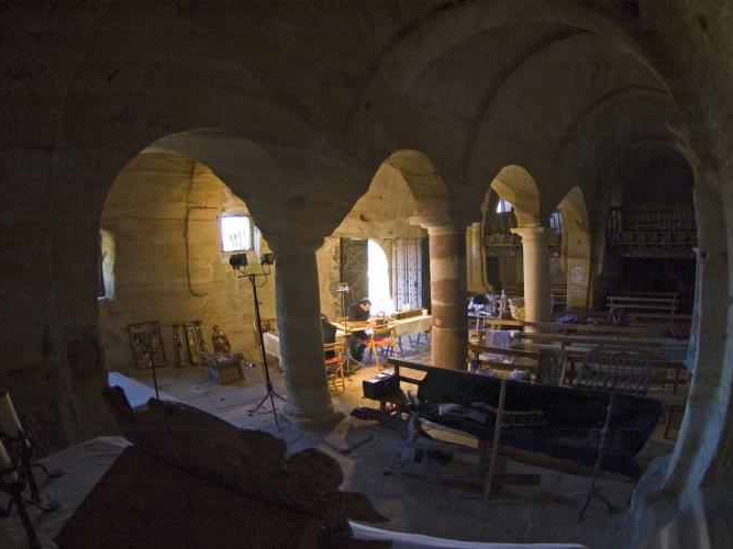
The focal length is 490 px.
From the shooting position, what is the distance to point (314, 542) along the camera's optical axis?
170cm

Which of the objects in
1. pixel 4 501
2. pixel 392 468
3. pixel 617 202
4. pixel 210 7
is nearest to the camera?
pixel 4 501

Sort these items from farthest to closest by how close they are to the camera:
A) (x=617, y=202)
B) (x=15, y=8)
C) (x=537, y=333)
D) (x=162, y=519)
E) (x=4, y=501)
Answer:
1. (x=617, y=202)
2. (x=537, y=333)
3. (x=15, y=8)
4. (x=4, y=501)
5. (x=162, y=519)

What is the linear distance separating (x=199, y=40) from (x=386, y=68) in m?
2.03

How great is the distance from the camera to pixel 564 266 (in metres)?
15.5

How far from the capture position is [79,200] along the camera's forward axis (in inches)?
162

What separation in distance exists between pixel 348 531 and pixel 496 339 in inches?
357

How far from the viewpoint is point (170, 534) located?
1812 mm

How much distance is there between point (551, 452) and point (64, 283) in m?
4.69

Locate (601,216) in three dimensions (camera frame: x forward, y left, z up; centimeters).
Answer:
(1463, -715, 175)

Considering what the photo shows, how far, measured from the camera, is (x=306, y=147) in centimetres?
564

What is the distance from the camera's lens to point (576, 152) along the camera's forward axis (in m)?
11.1

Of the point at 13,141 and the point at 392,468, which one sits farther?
the point at 392,468

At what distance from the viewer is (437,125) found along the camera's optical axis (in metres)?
7.65

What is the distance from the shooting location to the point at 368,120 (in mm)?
6155

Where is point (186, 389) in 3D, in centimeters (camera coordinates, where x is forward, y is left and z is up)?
(1014, 367, -235)

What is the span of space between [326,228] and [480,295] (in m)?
13.4

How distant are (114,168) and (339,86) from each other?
8.39ft

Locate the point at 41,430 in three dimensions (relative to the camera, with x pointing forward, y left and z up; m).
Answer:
(3.98, 2.57, -1.24)

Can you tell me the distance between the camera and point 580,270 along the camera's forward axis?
49.3 feet

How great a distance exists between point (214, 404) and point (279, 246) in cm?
392

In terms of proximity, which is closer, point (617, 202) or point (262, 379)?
point (262, 379)

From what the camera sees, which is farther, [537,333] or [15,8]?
[537,333]
